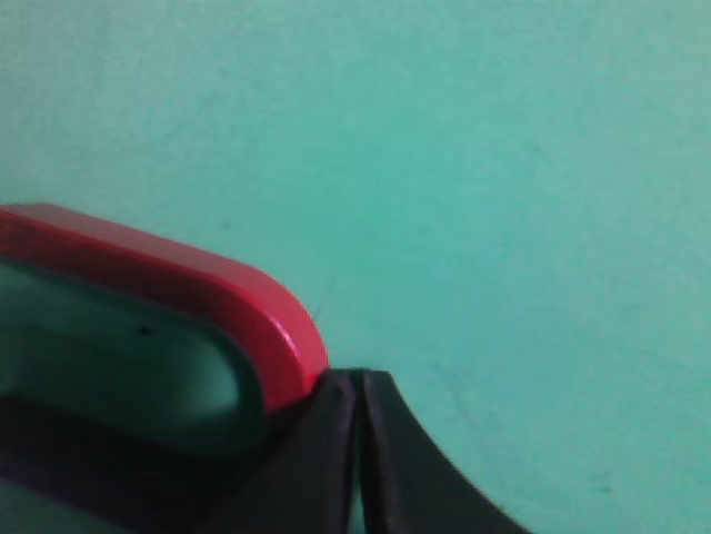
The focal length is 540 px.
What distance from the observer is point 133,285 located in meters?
0.104

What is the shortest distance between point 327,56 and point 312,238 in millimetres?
36

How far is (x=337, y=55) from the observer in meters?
0.108

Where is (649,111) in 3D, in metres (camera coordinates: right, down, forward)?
(0.053, -0.025, 0.100)

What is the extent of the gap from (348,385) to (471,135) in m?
0.053

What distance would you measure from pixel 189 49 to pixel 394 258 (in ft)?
0.197

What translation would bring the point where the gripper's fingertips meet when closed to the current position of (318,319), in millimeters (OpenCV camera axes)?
(-7, -10, -8)

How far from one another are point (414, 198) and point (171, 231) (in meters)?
0.053

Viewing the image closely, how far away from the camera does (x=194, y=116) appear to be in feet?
0.374

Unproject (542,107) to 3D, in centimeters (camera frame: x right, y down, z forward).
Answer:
(3.5, -2.6, 10.3)

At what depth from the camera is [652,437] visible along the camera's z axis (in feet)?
0.351

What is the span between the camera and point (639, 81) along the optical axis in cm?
10.0

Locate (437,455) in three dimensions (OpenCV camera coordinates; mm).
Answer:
(11, 30, 79)

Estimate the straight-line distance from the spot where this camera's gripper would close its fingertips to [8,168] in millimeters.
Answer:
88

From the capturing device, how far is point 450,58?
10.4 centimetres

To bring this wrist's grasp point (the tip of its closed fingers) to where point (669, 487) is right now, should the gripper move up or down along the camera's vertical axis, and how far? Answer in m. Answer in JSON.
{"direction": "down", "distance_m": 0.022}

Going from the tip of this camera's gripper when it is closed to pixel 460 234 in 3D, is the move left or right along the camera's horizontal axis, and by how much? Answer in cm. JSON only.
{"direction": "right", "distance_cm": 2.1}

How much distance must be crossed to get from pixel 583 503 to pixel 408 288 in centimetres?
5.6

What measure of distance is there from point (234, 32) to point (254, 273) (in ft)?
0.160

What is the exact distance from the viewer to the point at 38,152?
120 millimetres

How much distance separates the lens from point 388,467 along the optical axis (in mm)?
76

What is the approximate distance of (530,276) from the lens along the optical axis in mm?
106
